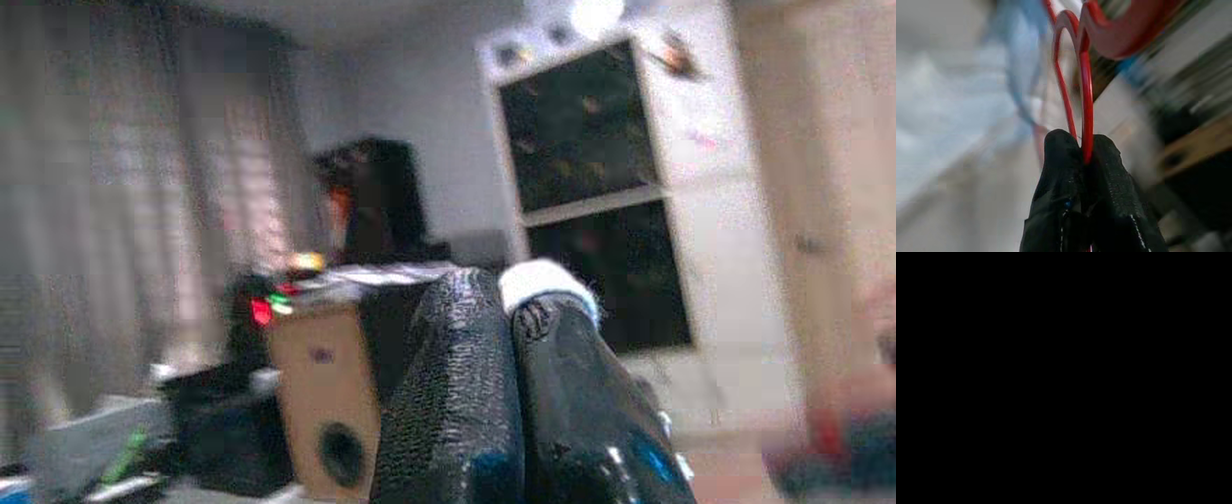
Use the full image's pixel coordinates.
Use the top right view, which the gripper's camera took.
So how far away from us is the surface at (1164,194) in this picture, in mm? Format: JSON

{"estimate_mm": 816}

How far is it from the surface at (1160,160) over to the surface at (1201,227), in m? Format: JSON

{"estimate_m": 0.298}

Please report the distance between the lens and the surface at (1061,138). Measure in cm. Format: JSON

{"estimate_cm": 8.0}

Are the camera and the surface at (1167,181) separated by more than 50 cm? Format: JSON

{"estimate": true}

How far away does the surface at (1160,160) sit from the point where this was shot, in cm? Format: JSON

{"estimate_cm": 83.9}

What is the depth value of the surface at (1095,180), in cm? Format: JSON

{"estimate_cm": 6.6}

